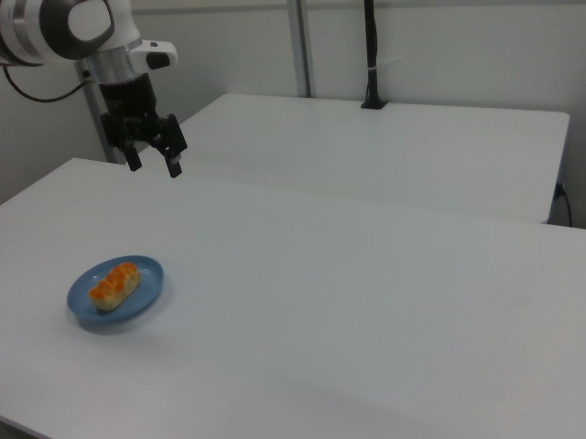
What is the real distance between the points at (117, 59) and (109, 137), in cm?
17.3
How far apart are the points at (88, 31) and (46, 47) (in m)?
0.06
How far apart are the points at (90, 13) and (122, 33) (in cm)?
7.7
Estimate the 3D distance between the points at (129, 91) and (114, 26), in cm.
9.5
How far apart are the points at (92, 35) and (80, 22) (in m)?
0.02
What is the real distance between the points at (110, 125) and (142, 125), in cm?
7.5
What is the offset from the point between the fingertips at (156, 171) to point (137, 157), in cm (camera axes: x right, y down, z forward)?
-3.6, -2.5, 1.8
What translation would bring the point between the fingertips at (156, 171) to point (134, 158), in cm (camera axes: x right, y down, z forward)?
-4.0, -2.3, 1.1
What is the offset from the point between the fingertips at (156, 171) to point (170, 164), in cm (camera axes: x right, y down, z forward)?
3.4, -0.8, -4.3
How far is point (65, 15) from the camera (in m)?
0.68
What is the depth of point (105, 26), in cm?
73.1
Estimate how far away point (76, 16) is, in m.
0.69
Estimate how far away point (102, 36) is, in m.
0.73
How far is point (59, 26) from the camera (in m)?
0.68
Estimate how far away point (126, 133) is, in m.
0.88
